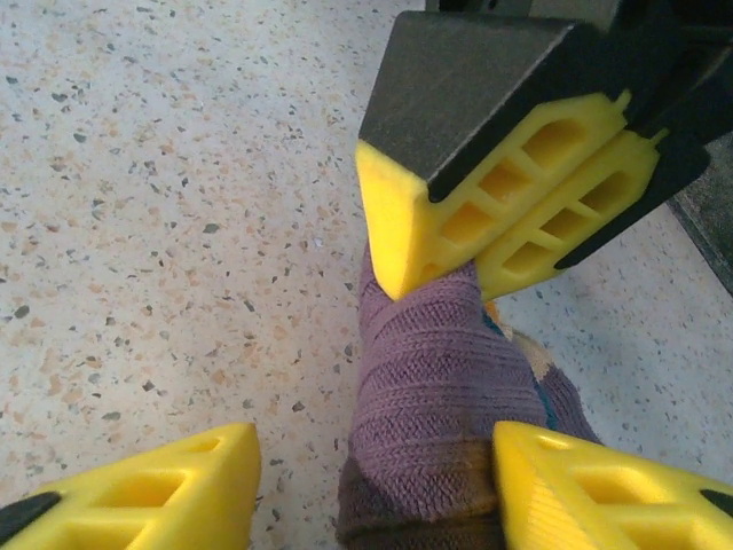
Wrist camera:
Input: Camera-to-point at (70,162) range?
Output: 5.2 in
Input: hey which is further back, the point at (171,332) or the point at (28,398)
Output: the point at (171,332)
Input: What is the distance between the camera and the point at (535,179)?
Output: 3.5 in
